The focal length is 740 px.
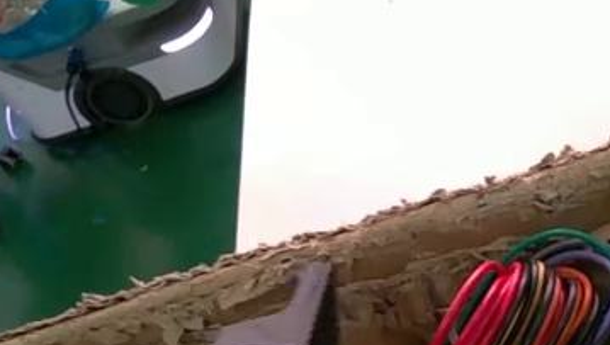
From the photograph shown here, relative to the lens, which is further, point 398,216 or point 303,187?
point 303,187

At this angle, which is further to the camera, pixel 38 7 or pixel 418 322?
pixel 38 7

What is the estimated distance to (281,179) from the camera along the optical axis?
65.8cm

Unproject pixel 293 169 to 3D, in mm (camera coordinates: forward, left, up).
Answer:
(661, 8, 2)

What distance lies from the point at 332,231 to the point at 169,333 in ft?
0.17

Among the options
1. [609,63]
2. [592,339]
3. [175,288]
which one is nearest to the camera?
[592,339]

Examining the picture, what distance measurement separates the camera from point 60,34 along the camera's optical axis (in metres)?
1.86

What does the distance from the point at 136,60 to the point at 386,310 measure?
1.83 metres

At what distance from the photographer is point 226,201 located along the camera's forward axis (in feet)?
5.88

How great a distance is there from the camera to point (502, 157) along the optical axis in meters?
0.57

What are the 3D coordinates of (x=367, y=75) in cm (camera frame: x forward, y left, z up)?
(70.4, -6.1, 8.8)

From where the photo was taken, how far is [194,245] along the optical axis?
5.723 ft

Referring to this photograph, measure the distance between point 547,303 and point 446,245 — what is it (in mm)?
34

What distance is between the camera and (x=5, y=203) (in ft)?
7.08

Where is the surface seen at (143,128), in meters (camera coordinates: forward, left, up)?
(2.121, 0.418, 0.110)

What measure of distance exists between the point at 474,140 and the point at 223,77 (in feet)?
4.87

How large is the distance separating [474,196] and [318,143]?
1.627ft

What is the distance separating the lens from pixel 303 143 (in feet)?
2.22

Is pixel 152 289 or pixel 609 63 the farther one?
pixel 609 63

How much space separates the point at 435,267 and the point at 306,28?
0.64 metres

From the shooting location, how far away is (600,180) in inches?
6.48

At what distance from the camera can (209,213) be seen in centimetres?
179.6

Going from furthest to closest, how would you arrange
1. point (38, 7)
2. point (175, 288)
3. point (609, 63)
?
point (38, 7)
point (609, 63)
point (175, 288)
